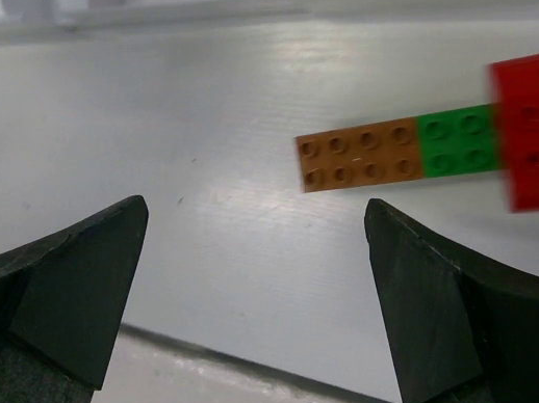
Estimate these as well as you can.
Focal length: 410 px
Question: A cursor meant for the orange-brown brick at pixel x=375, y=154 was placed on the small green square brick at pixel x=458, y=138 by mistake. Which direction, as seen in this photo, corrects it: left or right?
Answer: left

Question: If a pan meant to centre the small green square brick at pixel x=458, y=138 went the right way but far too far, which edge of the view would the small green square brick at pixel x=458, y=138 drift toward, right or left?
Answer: left

